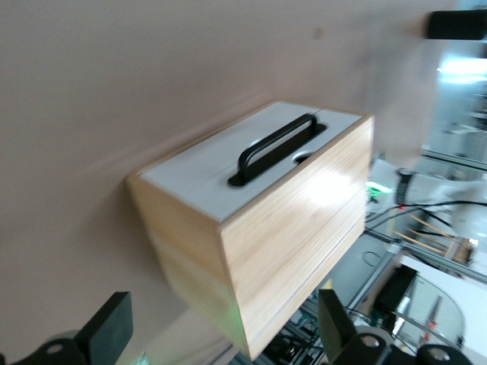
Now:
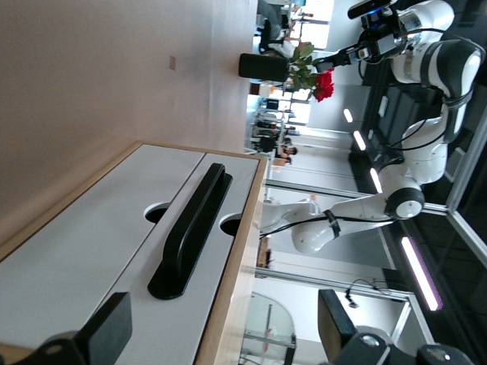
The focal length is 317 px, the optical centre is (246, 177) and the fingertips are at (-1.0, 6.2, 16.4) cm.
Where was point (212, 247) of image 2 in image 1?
[279, 168]
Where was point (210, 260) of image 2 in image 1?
[272, 175]
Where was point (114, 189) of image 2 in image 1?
[242, 128]
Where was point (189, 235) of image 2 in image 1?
[261, 157]
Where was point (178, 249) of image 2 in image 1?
[245, 160]
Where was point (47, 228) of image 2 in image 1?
[198, 145]
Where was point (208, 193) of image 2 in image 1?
[290, 134]
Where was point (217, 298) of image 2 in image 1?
[261, 194]
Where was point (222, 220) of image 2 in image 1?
[298, 155]
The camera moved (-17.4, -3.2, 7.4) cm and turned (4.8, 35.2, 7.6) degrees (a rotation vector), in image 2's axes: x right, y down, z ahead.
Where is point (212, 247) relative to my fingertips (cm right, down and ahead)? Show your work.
In image 1: (279, 168)
Lens distortion: small
Without the rotation = (279, 168) rotated by (-4.8, -35.2, -7.6) degrees = (69, 206)
Shift in x = 69 - 212 = -143 px
Pixels from centre = 69 - 246 = -177 px
Depth = (focal length * move right - pixels from centre * move ahead) / shift = (317 * (-17.4) - (-177) * 7.4) / (-143) = (-5515.8 - (-1309.8)) / (-143) = -4206 / (-143) = 29.4 cm
Right of the camera = (x - centre x) * depth / focal length = (212 - 246) * 29.4 / 317 = -3.2 cm
Down from the camera = (y - centre y) * depth / focal length = (247 - 177) * 29.4 / 317 = 6.5 cm
From the fingertips = (right, down, depth) - fingertips = (-3.2, 6.5, 29.4) - (-1.0, 6.2, 16.4) = (-2.2, 0.3, 13.0) cm
Is that point where the fingertips would close? no
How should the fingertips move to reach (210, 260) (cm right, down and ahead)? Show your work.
In image 1: (272, 175)
Lens distortion: small
Without the rotation = (272, 175) rotated by (-4.8, -35.2, -7.6) degrees = (61, 215)
Shift in x = 61 - 210 = -149 px
Pixels from centre = 61 - 246 = -185 px
Depth = (focal length * move right - pixels from centre * move ahead) / shift = (317 * (-17.4) - (-185) * 7.4) / (-149) = (-5515.8 - (-1369)) / (-149) = -4146.8 / (-149) = 27.8 cm
Right of the camera = (x - centre x) * depth / focal length = (210 - 246) * 27.8 / 317 = -3.2 cm
Down from the camera = (y - centre y) * depth / focal length = (260 - 177) * 27.8 / 317 = 7.3 cm
From the fingertips = (right, down, depth) - fingertips = (-3.2, 7.3, 27.8) - (-1.0, 6.2, 16.4) = (-2.2, 1.1, 11.4) cm
Is that point where the fingertips would close? no
